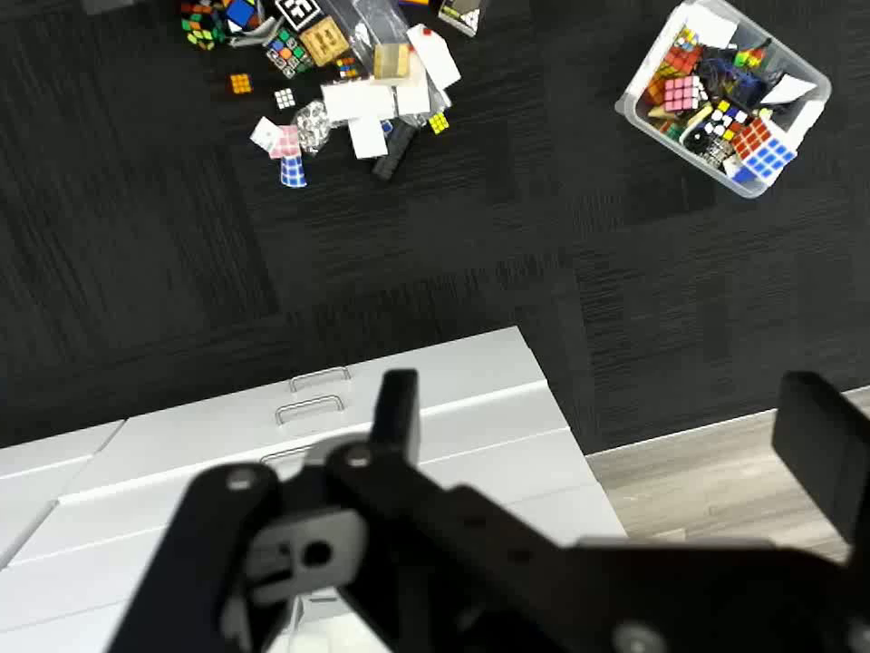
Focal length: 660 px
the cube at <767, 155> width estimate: 10.9 centimetres
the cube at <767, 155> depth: 130.5 centimetres
